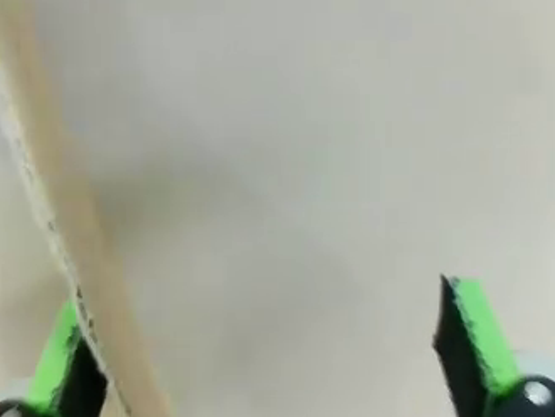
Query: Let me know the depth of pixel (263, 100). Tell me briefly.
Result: The depth is 34.6 cm.
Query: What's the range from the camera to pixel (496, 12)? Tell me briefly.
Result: Close to 40.2 cm.
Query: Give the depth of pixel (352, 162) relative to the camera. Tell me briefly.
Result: That's 37.4 cm.
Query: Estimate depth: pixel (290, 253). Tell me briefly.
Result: Depth: 36.6 cm.
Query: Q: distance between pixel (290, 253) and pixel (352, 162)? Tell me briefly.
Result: roughly 6.7 cm
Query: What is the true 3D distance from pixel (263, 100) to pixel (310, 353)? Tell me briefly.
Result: Roughly 16.1 cm in a straight line.
